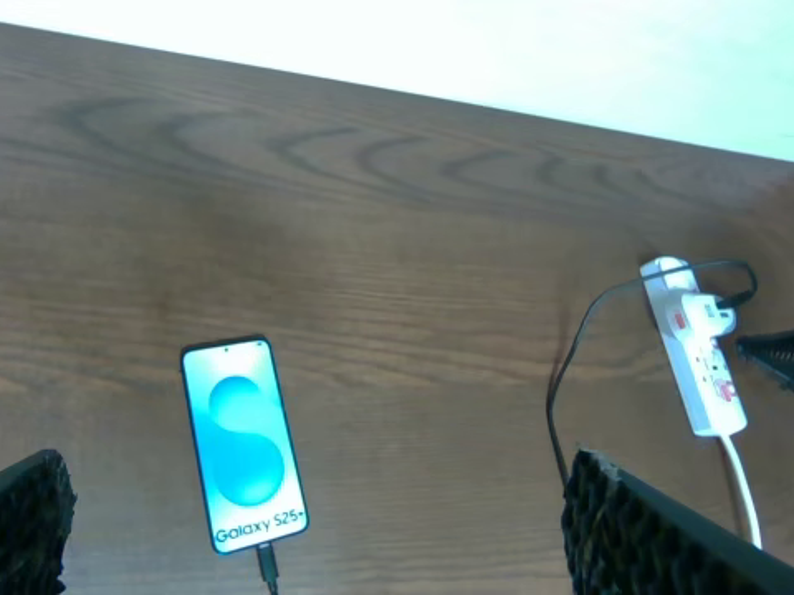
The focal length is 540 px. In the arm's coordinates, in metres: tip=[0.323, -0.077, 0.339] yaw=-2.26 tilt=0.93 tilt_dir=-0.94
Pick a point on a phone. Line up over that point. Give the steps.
Phone: pixel (245, 452)
Where the gripper would land: (176, 529)
Gap right in the picture ≈ 0.046 m
Gap up in the picture ≈ 0.057 m
Picture right, in the arm's axes = (cos(yaw), sin(yaw)) = (cos(-2.26), sin(-2.26)) = (-0.636, -0.772)
Picture up, in the arm's axes = (-sin(yaw), cos(yaw)) = (0.772, -0.636)
Move = gap right × picture right + gap up × picture up = 0.046 × (-0.636, -0.772) + 0.057 × (0.772, -0.636) = (0.015, -0.072) m
New position = tip + move = (0.323, -0.077) + (0.015, -0.072) = (0.338, -0.149) m
Distance to move = √(0.015² + (-0.072)²) = 0.074 m
Lined up to begin with (within 0.02 m)? 0.074 ≥ 0.02, so no
